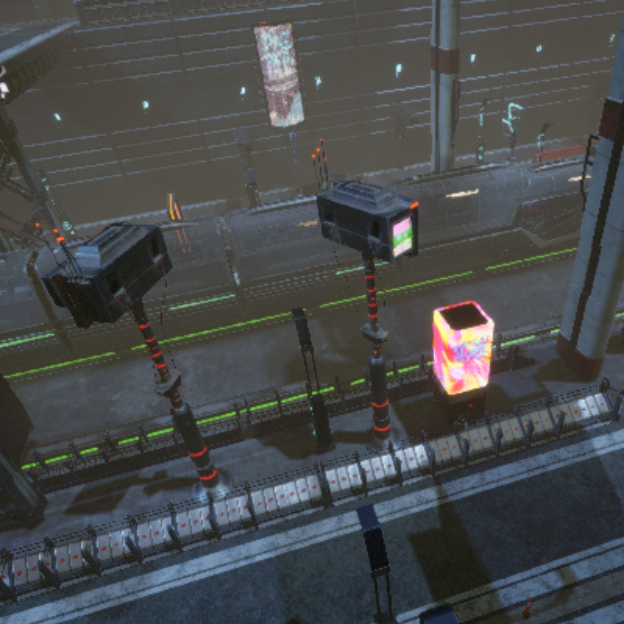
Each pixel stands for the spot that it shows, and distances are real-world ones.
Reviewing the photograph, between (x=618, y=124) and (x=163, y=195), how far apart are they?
3258 cm

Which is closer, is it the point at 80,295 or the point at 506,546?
the point at 80,295

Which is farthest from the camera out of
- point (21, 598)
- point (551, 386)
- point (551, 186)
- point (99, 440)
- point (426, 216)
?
point (551, 186)

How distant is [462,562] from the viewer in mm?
13873

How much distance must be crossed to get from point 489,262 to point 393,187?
12.7 meters

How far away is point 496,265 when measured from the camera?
28.7m

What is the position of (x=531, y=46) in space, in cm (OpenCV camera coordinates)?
(1730, -2076, 3874)

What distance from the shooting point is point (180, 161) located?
3848cm

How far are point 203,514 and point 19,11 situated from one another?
143 feet

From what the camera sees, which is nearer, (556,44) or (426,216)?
(426,216)

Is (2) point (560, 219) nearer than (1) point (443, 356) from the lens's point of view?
No

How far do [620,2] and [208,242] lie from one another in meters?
36.7

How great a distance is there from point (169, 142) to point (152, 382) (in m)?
20.3

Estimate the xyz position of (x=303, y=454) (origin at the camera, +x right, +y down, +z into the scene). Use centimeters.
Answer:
(-25, 527, 1817)

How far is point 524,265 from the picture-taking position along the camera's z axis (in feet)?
94.2

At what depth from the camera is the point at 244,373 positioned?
79.5 ft

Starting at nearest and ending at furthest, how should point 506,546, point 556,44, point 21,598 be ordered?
point 506,546, point 21,598, point 556,44

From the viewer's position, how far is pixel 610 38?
130 ft

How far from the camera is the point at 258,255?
27.1 m

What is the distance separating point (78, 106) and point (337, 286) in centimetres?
2273

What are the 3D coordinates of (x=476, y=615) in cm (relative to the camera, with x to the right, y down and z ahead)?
(446, 822, 1266)

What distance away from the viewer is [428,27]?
36.6 m

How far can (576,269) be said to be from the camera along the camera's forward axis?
18.0 metres
